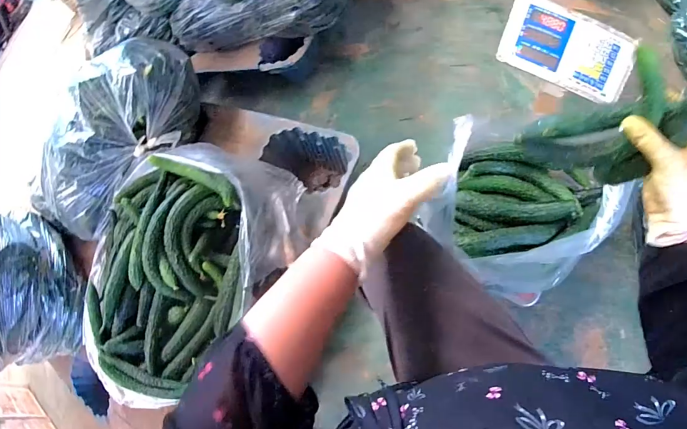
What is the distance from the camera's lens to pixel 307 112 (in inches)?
43.84

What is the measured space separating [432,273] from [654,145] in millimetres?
287

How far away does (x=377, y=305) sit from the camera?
0.451 meters

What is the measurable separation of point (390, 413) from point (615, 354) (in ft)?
2.464

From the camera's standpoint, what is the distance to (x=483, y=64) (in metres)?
1.003

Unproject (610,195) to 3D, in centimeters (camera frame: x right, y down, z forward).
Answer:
(40.8, -4.0, 48.8)

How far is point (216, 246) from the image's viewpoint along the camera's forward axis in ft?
2.692

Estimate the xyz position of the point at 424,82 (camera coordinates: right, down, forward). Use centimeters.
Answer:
(21.4, -38.2, 103.4)

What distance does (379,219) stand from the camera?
330 mm

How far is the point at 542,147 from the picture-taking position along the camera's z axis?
365 millimetres

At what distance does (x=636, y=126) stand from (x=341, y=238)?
28.7 centimetres

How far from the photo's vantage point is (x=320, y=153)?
0.952m

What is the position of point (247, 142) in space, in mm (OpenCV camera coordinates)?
(-247, -182, 937)

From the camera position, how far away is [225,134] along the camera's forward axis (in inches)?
38.16

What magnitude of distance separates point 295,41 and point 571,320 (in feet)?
3.375

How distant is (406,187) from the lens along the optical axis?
347mm
